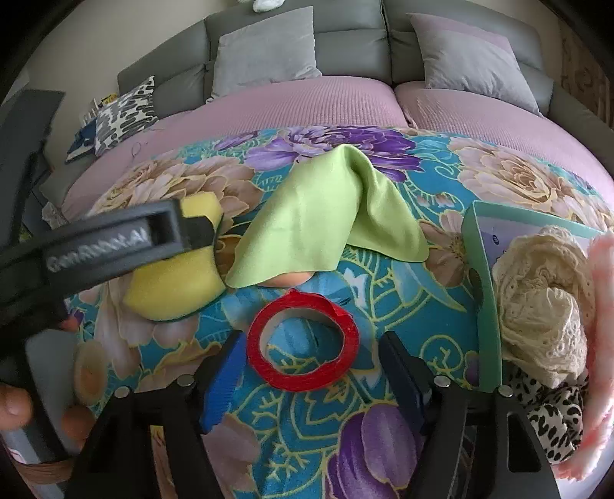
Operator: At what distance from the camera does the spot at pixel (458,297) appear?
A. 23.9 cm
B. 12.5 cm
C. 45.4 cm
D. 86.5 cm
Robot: B
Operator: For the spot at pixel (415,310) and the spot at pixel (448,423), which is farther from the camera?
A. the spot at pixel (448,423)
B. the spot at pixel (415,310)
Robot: B
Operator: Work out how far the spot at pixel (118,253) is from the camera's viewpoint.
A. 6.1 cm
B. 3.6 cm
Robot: A
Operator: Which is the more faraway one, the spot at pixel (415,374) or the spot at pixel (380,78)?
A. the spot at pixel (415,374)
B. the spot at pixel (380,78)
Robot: B
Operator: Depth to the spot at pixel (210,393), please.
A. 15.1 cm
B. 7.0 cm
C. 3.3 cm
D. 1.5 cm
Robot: B
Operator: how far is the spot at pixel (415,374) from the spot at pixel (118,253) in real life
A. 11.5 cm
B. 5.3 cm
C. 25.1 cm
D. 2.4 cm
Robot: A
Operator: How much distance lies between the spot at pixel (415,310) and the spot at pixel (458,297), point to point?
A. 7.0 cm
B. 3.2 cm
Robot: B
